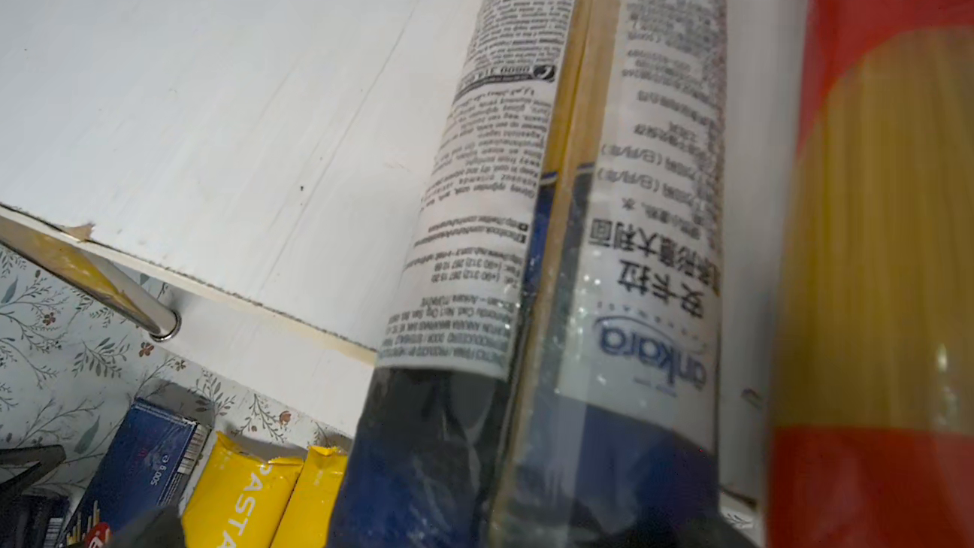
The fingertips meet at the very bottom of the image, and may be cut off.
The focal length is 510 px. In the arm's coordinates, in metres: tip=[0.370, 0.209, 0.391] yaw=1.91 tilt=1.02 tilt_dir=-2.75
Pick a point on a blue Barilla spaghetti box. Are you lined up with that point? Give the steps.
Blue Barilla spaghetti box: at (158, 442)
Going straight down, the gripper lands at: (426, 537)
Error right in the image ≈ -0.269 m
Error up in the image ≈ 0.093 m
Image right, in the arm's axes = (cos(yaw), sin(yaw)) = (cos(1.91), sin(1.91)) = (-0.333, 0.943)
Image up, in the arm's axes = (-sin(yaw), cos(yaw)) = (-0.943, -0.333)
Move = error right × image right + error up × image up = -0.269 × (-0.333, 0.943) + 0.093 × (-0.943, -0.333) = (0.002, -0.285) m
Target = tip + move = (0.370, 0.209) + (0.002, -0.285) = (0.372, -0.076) m
Distance to move = √(0.002² + (-0.285)²) = 0.285 m
Lined up (within 0.02 m)? 0.285 ≥ 0.02, so no
